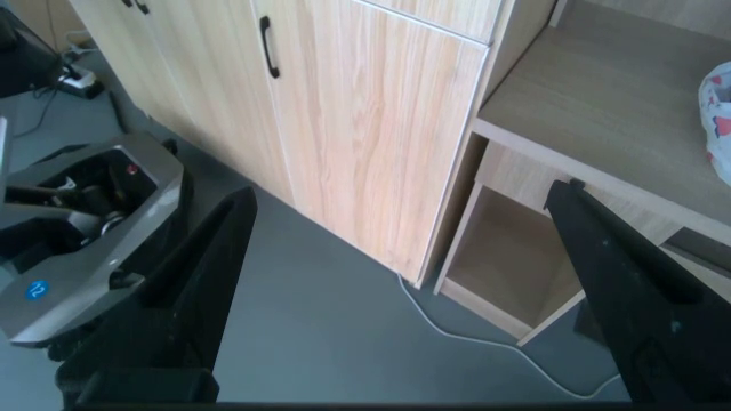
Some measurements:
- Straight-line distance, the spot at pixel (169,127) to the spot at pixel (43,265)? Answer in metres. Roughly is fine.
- roughly 0.57 metres
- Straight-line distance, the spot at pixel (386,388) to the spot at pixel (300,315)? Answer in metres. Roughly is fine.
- roughly 0.31 metres
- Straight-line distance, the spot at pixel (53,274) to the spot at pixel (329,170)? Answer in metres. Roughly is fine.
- roughly 0.73 metres
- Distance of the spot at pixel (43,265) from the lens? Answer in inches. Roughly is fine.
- About 37 inches from the camera.
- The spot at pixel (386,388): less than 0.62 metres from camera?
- No.
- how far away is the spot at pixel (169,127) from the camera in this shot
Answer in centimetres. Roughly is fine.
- 129 centimetres.
